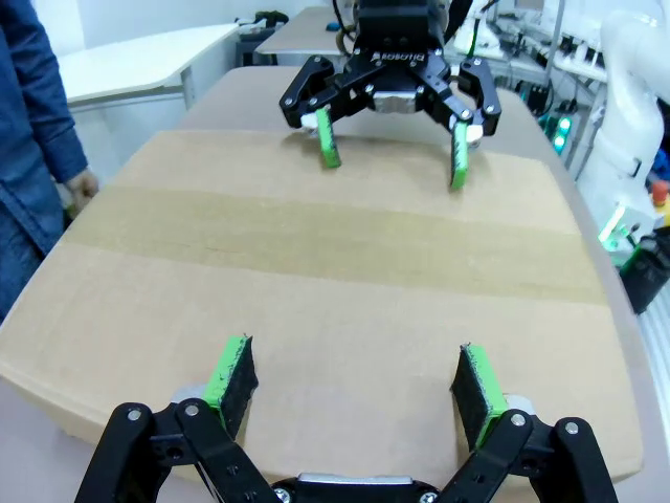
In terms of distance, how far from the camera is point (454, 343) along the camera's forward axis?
0.506 feet

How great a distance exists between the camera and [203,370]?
143 millimetres

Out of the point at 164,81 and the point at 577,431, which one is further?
the point at 164,81

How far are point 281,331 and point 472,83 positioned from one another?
22.6 centimetres

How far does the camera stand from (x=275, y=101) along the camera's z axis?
1.925 ft

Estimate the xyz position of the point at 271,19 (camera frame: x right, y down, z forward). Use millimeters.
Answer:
(-453, -1674, 2295)

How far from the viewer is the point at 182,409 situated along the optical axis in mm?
95

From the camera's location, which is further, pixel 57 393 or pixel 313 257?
pixel 313 257

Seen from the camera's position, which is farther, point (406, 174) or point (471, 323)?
point (406, 174)

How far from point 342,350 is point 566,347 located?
10.7 cm

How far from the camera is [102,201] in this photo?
0.22m

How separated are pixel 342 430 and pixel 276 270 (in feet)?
0.28

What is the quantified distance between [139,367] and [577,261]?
0.24 m

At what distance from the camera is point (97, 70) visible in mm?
869

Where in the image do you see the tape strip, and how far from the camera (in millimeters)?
(313,239), 204 millimeters

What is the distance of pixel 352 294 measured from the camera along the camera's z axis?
0.18 metres

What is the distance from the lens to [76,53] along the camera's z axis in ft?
3.71

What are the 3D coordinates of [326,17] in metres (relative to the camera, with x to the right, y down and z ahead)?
(-0.051, -1.256, 1.722)
